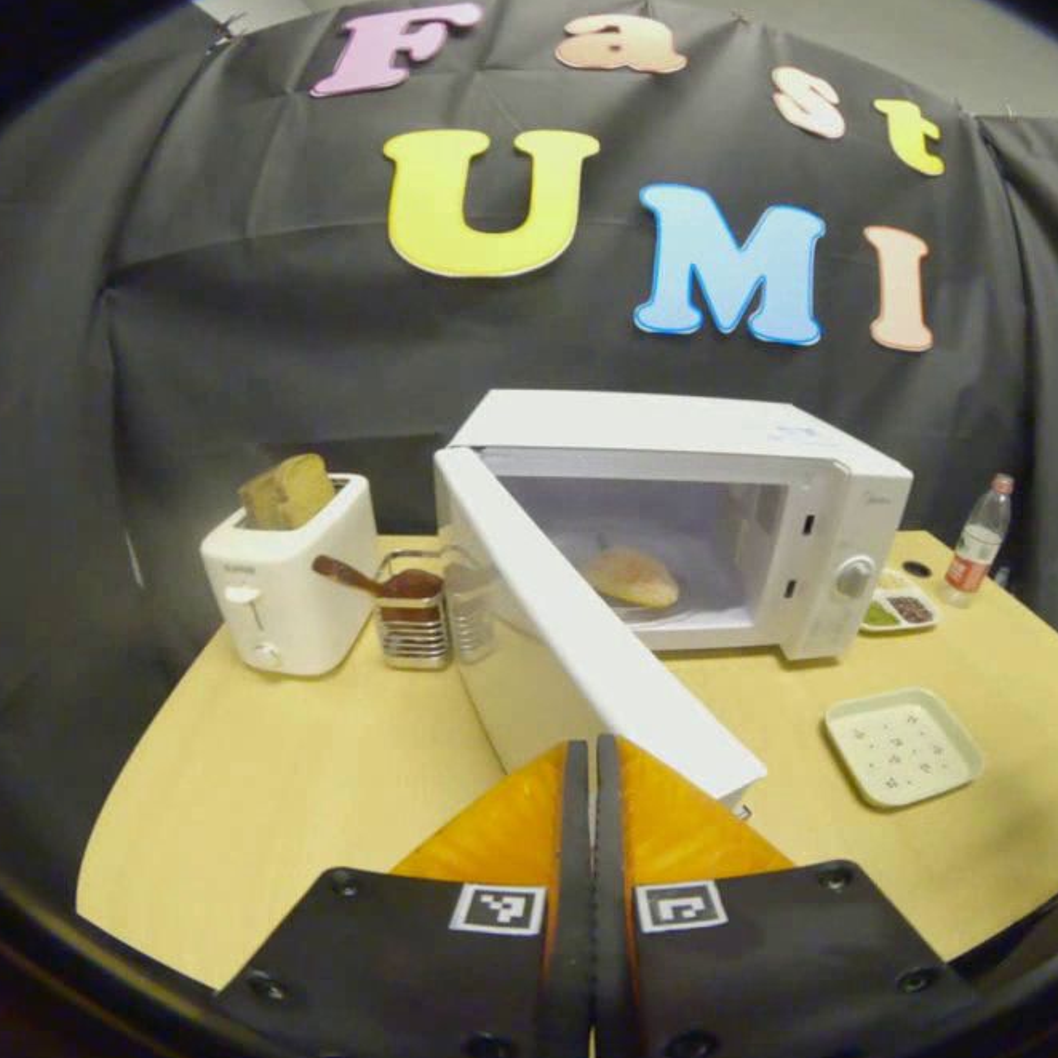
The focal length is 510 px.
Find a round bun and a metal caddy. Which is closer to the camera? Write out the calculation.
Round bun: pixel (635, 577), depth: about 61.1 cm
Metal caddy: pixel (411, 619), depth: about 50.8 cm
Depths: 50.8 < 61.1
Closer to the camera: metal caddy
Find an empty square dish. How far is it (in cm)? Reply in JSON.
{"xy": [900, 745], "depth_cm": 41.9}
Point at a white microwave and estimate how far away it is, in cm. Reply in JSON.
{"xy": [780, 475], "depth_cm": 46.6}
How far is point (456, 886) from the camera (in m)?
0.06
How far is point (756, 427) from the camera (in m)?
0.55
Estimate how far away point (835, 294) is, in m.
0.83
